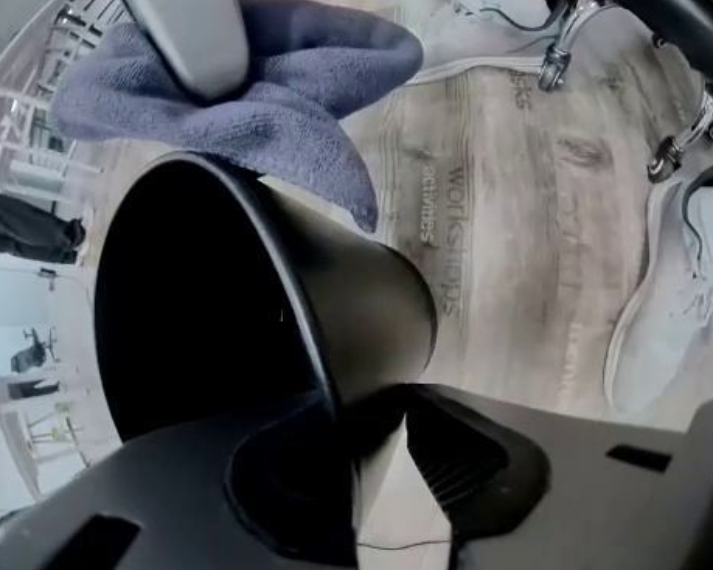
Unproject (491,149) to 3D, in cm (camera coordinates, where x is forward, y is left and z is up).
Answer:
(24.6, -17.3, 17.6)

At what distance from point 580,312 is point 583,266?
2.25 inches

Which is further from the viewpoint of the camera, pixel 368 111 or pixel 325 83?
pixel 368 111

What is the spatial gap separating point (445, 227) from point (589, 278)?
194mm

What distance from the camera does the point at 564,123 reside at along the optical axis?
201 millimetres

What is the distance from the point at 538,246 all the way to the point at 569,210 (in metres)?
0.064

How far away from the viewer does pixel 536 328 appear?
0.761ft

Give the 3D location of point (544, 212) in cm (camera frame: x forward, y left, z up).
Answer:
(22.4, -22.7, 8.7)

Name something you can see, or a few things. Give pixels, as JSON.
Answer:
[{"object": "cloth", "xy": [302, 90]}, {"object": "bin", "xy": [348, 292]}]

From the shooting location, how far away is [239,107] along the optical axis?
0.053m

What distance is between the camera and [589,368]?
20.2cm

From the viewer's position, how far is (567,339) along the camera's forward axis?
216 mm

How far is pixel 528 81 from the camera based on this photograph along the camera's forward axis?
0.700 feet

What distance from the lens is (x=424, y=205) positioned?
0.284 m

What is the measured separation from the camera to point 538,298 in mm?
231

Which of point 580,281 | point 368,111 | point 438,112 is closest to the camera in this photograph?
point 580,281

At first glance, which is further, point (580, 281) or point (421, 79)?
point (421, 79)

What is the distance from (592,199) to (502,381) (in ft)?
0.849
